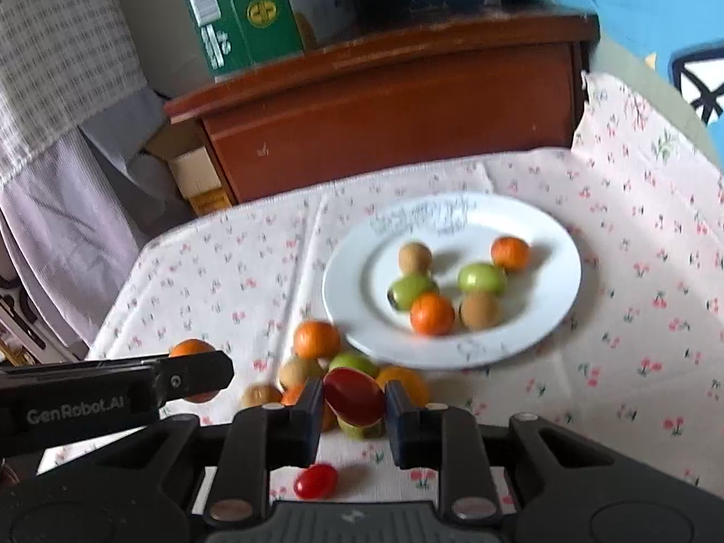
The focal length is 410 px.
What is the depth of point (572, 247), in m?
0.289
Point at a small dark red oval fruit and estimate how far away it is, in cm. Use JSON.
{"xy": [318, 480], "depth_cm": 21.1}
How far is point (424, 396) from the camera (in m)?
0.227
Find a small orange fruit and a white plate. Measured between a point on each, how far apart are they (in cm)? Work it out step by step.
Small orange fruit: pixel (433, 315), depth ≈ 26.2 cm
White plate: pixel (460, 224), depth ≈ 36.3 cm
Difference in the image plane ≈ 8.9 cm
Depth difference = 36.3 − 26.2 = 10.1 cm
Straight-line distance = √(difference in the image plane² + depth difference²) = √(8.9² + 10.1²) = 13.5 cm
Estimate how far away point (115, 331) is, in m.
0.392
